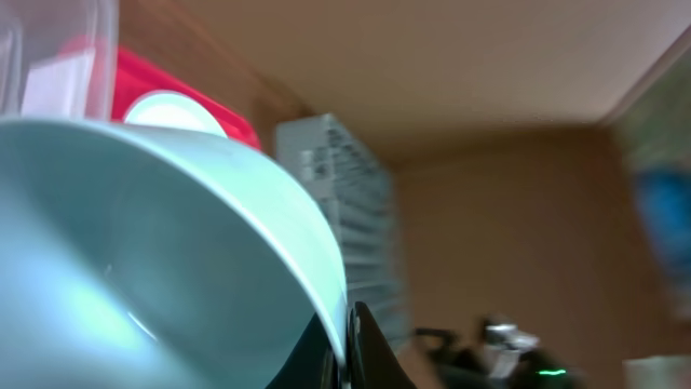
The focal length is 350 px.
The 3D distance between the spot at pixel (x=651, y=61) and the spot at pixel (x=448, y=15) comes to 0.478 metres.
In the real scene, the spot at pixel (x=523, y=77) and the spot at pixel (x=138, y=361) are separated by 0.781 metres, point to point.
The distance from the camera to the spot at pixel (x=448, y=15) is 0.533 metres.
